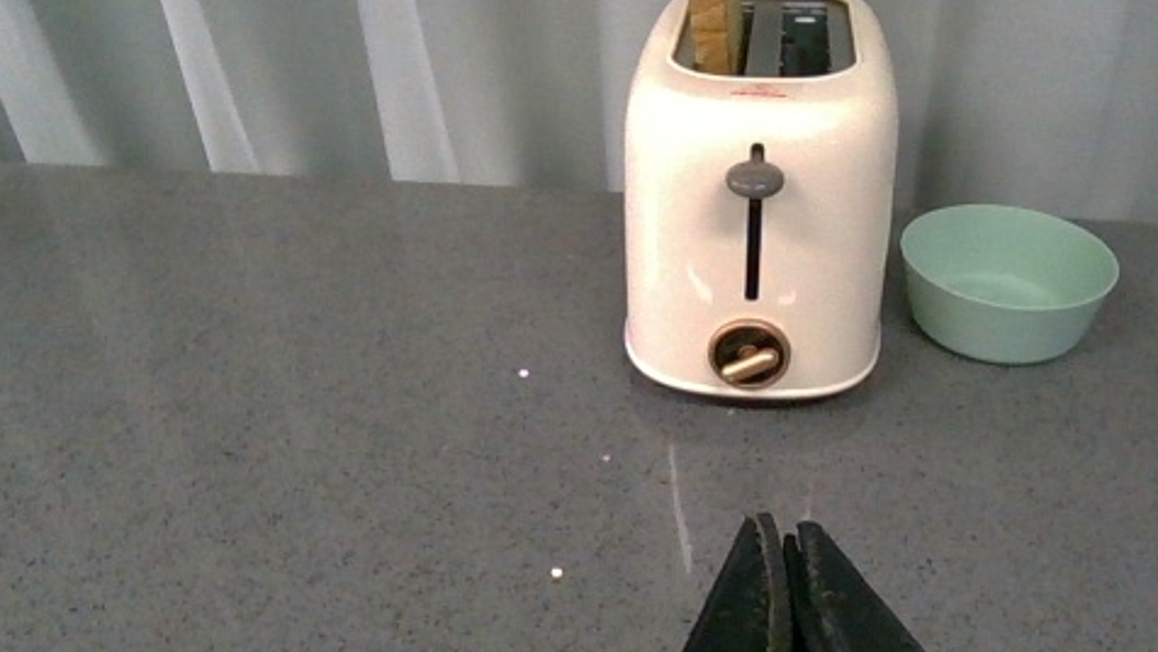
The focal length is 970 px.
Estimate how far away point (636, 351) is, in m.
0.50
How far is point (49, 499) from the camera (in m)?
0.45
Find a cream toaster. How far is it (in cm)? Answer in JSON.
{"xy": [760, 200], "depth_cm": 42.0}
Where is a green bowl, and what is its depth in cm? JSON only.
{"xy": [1005, 278], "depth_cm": 60.4}
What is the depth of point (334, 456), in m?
0.47
